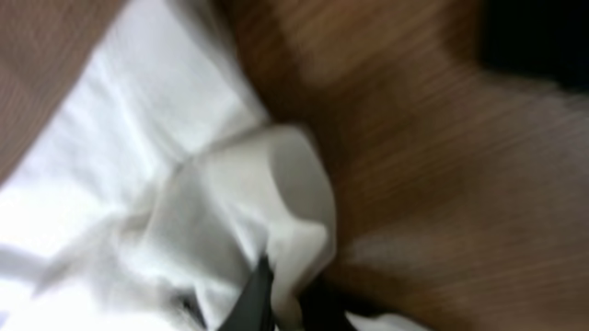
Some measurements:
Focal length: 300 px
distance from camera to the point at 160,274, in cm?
12.3 centimetres
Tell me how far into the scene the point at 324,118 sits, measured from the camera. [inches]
3.1 inches
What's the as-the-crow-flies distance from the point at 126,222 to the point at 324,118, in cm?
9.1 centimetres
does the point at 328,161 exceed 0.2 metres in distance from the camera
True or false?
false
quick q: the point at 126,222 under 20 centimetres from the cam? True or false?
true
